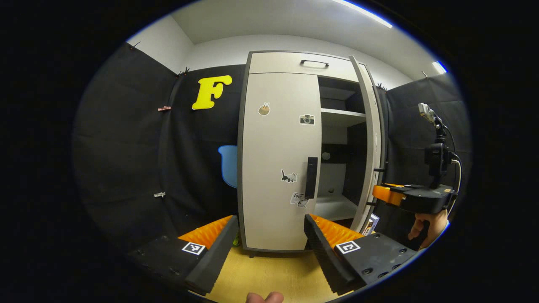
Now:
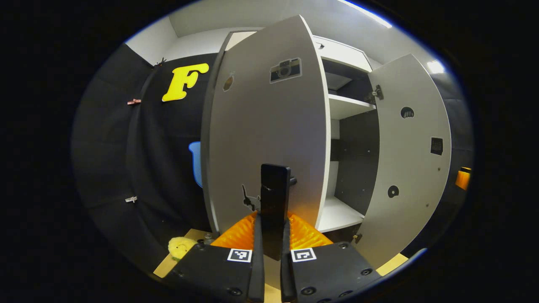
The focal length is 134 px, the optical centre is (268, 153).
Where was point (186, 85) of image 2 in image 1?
[213, 95]
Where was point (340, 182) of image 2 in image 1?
[347, 182]
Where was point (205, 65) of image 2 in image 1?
[228, 77]
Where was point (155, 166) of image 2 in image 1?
[185, 165]
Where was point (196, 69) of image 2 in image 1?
[220, 80]
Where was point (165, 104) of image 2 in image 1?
[195, 112]
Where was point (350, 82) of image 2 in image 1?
[355, 94]
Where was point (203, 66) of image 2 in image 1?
[227, 78]
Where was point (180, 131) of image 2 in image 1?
[210, 136]
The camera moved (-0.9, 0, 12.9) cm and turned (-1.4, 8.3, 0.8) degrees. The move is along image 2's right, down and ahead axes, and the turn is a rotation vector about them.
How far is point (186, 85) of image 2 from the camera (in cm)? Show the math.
Same point in image 1: (213, 95)
Lens distortion: too large to triangulate
Depth by eye ≈ 60.6 cm
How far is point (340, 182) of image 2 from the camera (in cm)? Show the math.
Same point in image 1: (347, 182)
Lens distortion: too large to triangulate
Depth by eye ≈ 58.8 cm
